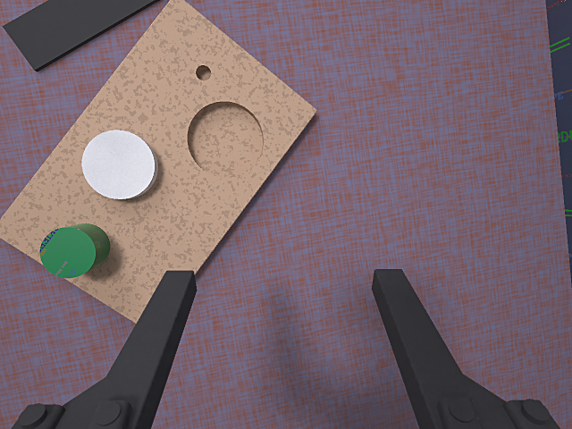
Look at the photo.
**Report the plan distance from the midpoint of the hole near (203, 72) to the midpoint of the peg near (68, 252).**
128 millimeters.

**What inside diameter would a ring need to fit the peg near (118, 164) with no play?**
40 millimeters.

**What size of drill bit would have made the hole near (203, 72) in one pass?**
9 millimeters.

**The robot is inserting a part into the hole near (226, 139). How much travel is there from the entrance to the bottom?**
8 millimeters.

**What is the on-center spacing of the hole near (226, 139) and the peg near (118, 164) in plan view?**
64 millimeters.

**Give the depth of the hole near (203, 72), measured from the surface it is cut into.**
8 millimeters.

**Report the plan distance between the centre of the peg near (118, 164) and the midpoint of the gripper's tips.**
94 millimeters.

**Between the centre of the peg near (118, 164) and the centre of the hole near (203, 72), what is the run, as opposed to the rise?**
75 millimeters.

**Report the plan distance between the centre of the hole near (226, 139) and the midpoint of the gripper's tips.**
66 millimeters.

